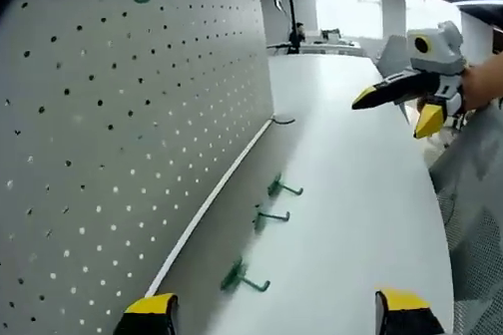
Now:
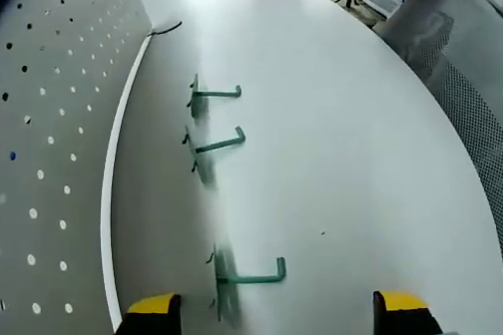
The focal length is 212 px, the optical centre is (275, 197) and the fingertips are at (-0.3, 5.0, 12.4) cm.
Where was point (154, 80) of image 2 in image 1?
[258, 160]
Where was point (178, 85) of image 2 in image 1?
[270, 171]
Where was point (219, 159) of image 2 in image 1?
[269, 223]
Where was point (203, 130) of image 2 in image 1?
[269, 205]
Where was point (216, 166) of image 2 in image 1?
[266, 226]
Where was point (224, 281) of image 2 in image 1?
[235, 275]
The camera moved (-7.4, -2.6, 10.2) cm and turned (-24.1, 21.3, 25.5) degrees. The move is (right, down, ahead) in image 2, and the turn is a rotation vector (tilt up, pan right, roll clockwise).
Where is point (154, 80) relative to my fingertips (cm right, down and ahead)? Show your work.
Match in image 1: (258, 160)
Lens distortion: too large to triangulate
Depth by eye ≈ 18.6 cm
Right of the camera ≈ -13.9 cm
Down from the camera ≈ -13.5 cm
From the fingertips = (right, down, depth) - fingertips = (-13.9, -13.5, 18.6) - (-0.3, 5.0, 12.4) = (-13.6, -18.5, 6.2) cm
Is that point where the fingertips would close? no
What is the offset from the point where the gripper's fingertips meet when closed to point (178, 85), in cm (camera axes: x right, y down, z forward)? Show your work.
Match in image 1: (270, 171)
Lens distortion: too large to triangulate
Depth by eye ≈ 18.0 cm
Right of the camera ≈ -10.1 cm
Down from the camera ≈ -11.7 cm
From the fingertips = (right, down, depth) - fingertips = (-10.1, -11.7, 18.0) - (-0.3, 5.0, 12.4) = (-9.8, -16.7, 5.6) cm
Is that point where the fingertips would close? no
